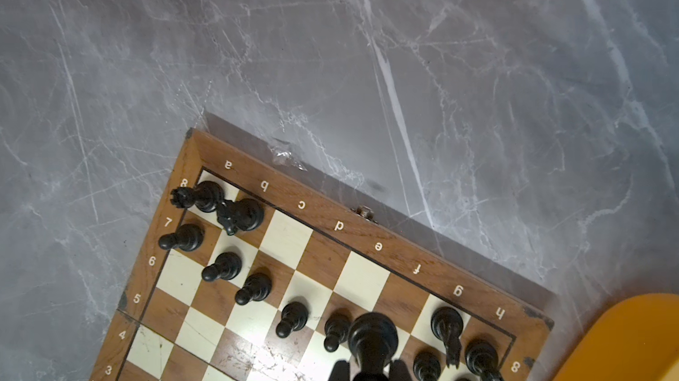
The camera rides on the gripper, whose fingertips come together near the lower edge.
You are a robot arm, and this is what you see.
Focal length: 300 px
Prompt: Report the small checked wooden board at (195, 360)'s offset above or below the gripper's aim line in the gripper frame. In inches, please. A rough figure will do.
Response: down 3in

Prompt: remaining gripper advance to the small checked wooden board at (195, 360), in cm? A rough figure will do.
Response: 7cm

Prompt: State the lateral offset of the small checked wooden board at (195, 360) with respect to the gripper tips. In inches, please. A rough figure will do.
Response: left 4in

